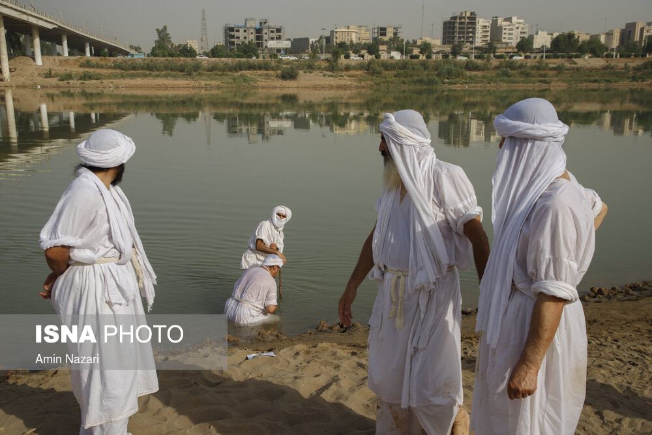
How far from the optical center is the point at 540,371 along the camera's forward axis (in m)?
2.16

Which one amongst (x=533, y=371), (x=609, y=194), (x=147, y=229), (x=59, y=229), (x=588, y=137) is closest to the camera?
(x=533, y=371)

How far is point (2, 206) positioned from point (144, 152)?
21.0 ft

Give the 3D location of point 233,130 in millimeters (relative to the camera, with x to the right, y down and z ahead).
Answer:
(-3866, -3609, 21750)

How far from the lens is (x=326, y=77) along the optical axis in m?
55.5

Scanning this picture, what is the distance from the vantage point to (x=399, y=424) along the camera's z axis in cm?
277

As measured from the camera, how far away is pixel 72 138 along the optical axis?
1866cm

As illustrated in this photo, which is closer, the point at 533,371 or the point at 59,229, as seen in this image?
the point at 533,371

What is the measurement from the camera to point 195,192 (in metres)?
11.4

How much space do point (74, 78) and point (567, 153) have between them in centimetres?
4559

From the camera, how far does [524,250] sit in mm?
2156

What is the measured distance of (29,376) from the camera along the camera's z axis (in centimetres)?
402

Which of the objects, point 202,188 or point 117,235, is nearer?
point 117,235

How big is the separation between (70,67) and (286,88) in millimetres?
22245

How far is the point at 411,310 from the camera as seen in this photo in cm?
268

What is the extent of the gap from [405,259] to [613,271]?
6014mm

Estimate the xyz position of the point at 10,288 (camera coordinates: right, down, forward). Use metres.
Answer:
(-4.00, 0.90, 6.63)

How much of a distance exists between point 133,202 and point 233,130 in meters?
11.7

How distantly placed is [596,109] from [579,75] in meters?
34.6

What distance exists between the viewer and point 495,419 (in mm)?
2266

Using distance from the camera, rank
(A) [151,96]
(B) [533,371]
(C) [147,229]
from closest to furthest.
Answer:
(B) [533,371], (C) [147,229], (A) [151,96]

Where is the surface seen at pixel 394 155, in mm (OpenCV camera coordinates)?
(356, -324, 2732)

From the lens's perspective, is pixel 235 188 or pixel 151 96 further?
pixel 151 96
